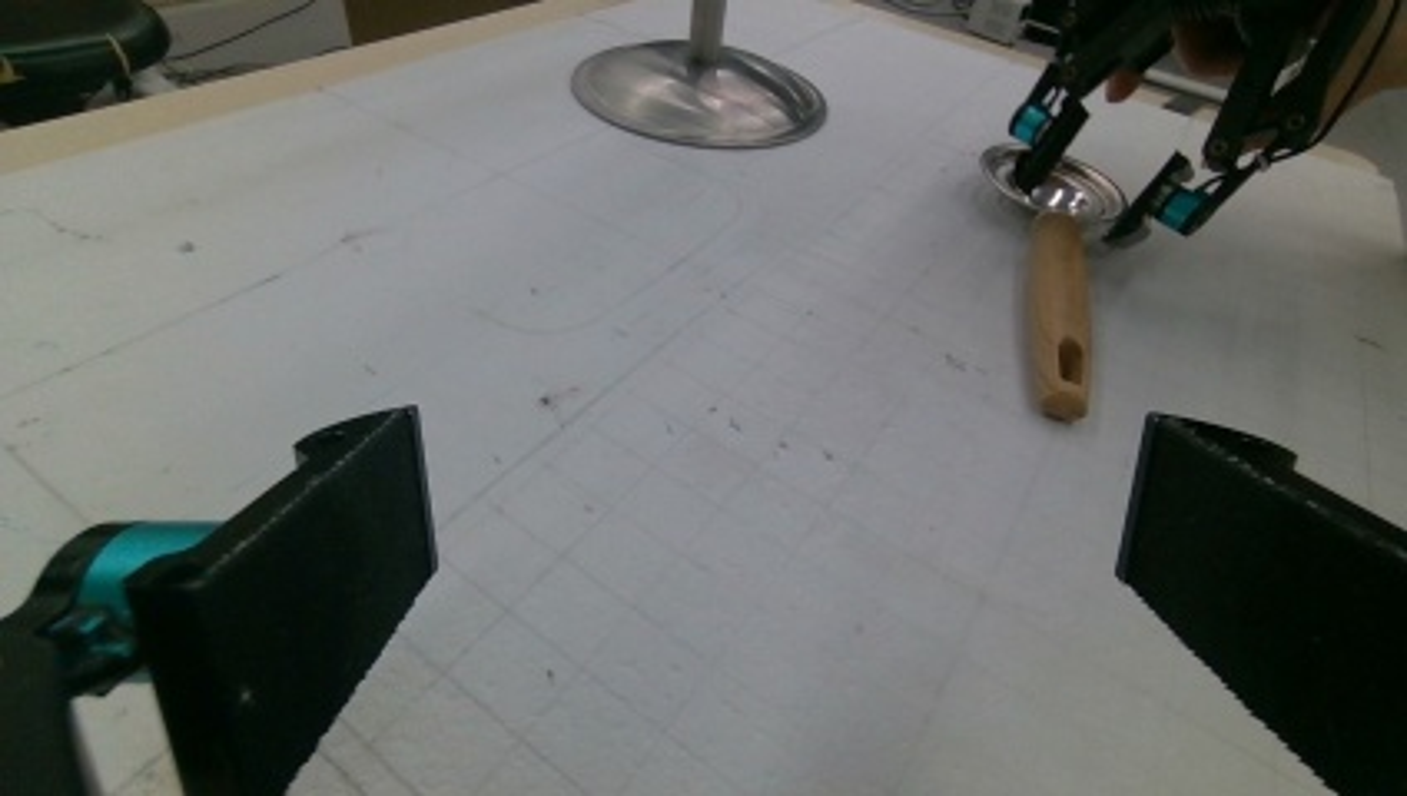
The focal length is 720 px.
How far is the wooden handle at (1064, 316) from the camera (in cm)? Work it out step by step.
Real size ≈ 2.2 cm
Edge pixels: (1030, 316), (1090, 316)
Size in the image = 1090 − 1030 = 60 px
Depth = focal length × real size ÷ size in the image = 720 × 2.2 ÷ 60 = 26.4 cm
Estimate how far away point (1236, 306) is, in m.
0.32
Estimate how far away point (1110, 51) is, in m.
0.30
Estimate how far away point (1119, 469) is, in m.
0.24
